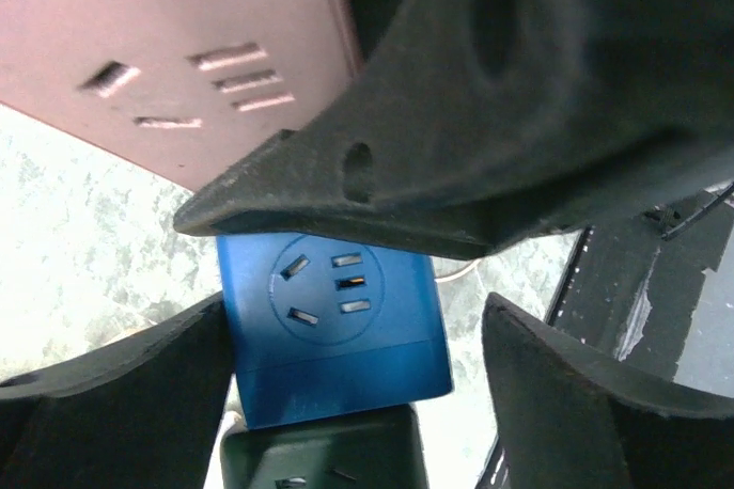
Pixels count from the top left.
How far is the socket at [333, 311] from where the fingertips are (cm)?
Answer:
2.9
